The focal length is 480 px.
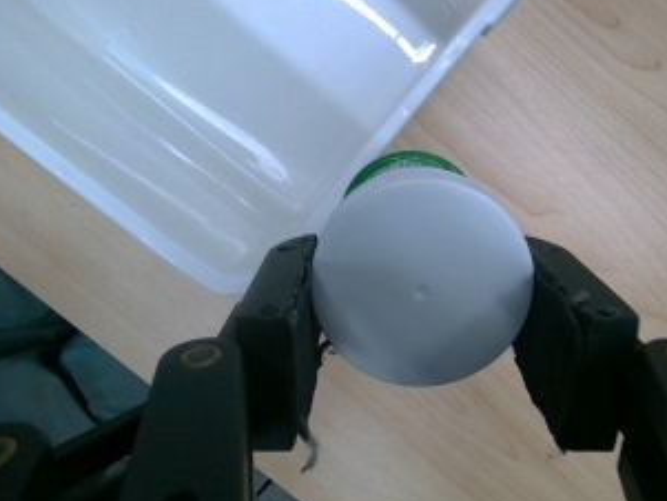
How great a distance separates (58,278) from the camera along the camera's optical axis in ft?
1.03

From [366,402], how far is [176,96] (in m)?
0.22

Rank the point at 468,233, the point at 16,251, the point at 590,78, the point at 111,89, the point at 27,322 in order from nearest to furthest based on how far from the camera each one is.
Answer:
the point at 468,233
the point at 590,78
the point at 111,89
the point at 16,251
the point at 27,322

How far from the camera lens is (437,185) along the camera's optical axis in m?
0.09

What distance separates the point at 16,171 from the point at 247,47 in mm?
158

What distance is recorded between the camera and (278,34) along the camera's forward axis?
10.64 inches

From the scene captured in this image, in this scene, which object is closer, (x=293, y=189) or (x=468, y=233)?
(x=468, y=233)

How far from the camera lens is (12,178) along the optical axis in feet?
1.00

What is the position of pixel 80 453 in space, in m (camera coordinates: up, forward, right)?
(-0.026, 0.065, -0.033)

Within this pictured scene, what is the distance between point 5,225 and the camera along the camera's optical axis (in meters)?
0.31

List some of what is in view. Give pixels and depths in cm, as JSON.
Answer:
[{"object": "white jar", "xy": [417, 284], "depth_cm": 8.8}]

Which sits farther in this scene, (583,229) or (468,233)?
(583,229)

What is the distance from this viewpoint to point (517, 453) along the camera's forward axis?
1.001 ft

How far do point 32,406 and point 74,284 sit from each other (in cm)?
21.1

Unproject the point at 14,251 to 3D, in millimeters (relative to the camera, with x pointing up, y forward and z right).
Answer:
(-1, 314, -196)

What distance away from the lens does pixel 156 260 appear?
0.30 meters

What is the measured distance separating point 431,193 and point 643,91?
24.4 cm

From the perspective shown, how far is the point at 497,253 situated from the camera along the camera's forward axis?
0.09 m
